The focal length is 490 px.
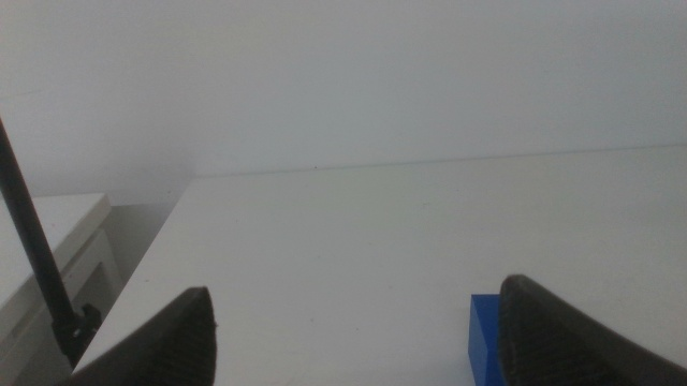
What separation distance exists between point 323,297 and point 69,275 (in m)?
0.313

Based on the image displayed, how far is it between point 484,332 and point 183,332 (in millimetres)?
234

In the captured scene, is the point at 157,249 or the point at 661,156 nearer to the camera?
the point at 157,249

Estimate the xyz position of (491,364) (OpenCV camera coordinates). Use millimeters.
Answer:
(86, 99, 283)

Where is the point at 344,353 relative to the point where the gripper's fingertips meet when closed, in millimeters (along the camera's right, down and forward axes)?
(-3, 84, 231)

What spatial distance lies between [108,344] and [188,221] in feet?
0.608

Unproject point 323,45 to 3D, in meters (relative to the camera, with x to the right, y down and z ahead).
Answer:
(-0.023, -0.172, 0.567)

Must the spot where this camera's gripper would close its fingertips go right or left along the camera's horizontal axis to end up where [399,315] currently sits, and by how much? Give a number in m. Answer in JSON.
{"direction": "right", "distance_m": 0.040}

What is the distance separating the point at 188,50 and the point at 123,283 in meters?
0.345

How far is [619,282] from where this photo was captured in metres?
0.397

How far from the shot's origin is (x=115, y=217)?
0.671m

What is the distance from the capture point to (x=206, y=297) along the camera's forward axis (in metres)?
0.112

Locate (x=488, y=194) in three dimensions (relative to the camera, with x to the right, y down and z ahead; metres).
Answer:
(0.164, 0.002, 0.546)

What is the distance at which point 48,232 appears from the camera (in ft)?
1.755

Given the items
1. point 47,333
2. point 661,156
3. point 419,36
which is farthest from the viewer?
point 661,156

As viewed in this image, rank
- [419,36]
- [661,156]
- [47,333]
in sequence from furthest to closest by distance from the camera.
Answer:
1. [661,156]
2. [419,36]
3. [47,333]

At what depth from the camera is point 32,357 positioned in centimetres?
46.8

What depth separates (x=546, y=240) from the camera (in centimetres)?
45.9

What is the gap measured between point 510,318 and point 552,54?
540 mm

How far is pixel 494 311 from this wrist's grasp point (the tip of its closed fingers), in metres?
0.213

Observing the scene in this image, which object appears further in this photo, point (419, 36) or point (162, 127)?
point (162, 127)

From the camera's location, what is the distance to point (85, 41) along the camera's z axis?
0.567 metres

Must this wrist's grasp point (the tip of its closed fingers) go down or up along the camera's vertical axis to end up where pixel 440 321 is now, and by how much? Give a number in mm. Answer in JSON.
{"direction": "down", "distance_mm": 67}

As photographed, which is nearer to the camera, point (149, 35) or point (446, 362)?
point (446, 362)

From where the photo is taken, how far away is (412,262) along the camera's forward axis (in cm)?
44.3

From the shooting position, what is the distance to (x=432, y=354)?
1.127ft

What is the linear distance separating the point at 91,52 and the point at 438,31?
404mm
